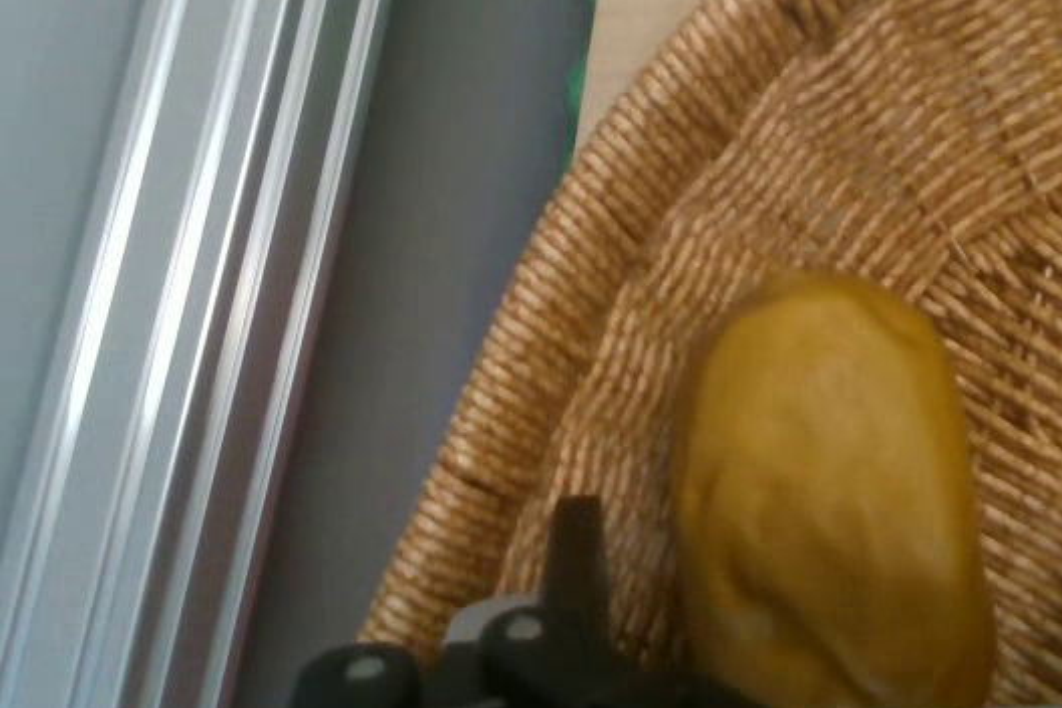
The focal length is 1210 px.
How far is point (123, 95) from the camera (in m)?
0.43
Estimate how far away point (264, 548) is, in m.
0.44
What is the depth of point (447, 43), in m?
0.49
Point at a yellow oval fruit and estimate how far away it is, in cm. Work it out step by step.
Location: (837, 499)
Opposite edges: (670, 513), (974, 481)
Apparent span = √((974 − 670)² + (513 − 481)²) = 306 px
True span ≈ 4.9 cm
Depth = focal length × true span ÷ apparent span = 1210 × 4.9 ÷ 306 = 19.4 cm
